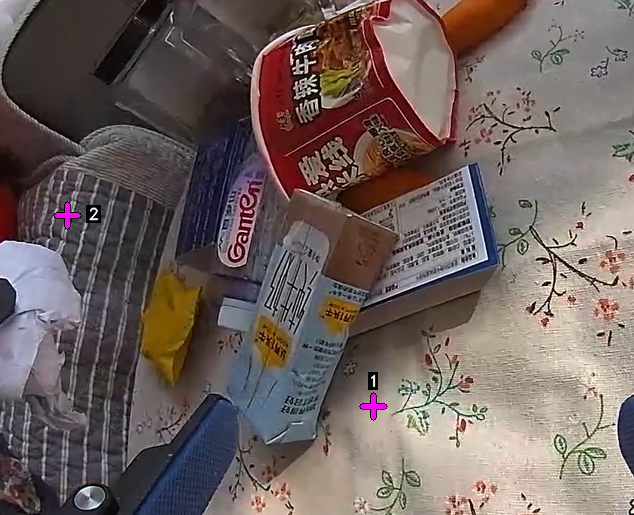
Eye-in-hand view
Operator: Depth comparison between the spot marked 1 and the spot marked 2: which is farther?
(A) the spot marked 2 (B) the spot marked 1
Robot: (A)
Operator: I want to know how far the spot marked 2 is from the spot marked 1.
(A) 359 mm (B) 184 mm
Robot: (A)
